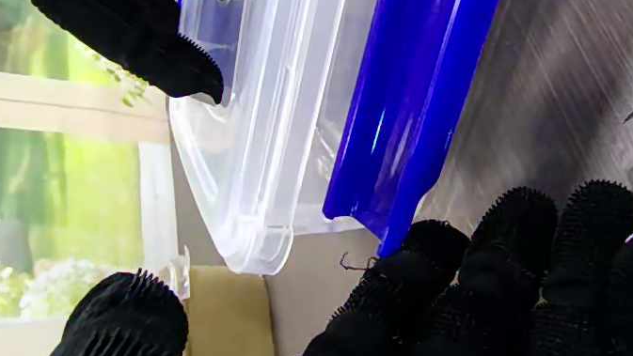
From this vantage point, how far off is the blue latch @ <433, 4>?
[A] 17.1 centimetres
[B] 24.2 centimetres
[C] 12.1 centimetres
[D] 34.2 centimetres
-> C
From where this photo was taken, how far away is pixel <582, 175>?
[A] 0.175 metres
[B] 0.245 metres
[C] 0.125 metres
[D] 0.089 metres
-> C
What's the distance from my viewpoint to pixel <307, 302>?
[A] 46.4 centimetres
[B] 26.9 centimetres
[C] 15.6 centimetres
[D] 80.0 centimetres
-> B
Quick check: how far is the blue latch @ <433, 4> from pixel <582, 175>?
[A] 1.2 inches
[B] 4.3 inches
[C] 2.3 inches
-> C
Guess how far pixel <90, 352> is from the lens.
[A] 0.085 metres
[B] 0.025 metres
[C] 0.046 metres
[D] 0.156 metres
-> A
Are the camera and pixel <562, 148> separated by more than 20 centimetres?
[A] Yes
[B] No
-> B
